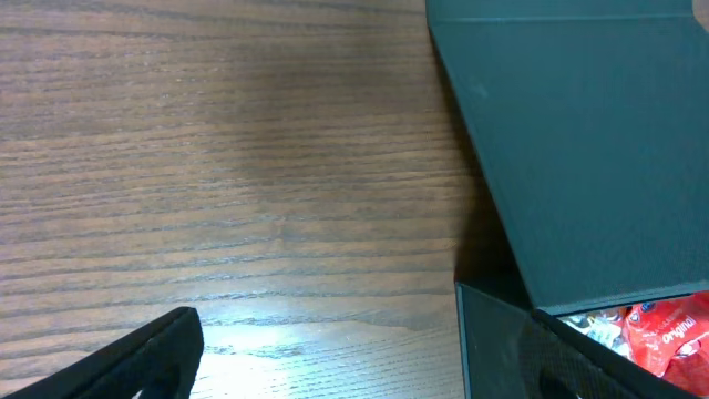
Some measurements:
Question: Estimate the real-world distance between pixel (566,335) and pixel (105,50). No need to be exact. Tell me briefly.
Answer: approx 25 cm

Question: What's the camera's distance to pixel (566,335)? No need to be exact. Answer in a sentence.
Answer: Pixel (566,335) sits about 8 cm away.

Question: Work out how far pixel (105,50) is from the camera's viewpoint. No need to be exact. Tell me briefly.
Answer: Roughly 20 cm.

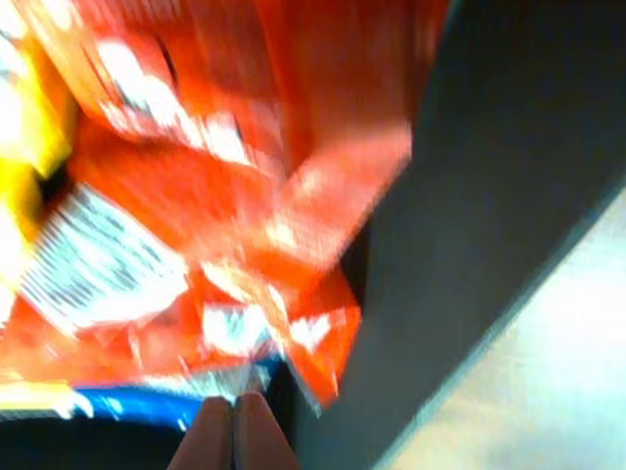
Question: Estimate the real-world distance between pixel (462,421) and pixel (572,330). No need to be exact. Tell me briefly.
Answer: approx 7 cm

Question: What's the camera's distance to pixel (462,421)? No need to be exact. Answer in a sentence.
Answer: Pixel (462,421) sits about 26 cm away.

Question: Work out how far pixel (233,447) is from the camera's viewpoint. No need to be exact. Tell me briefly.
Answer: Roughly 7 cm.

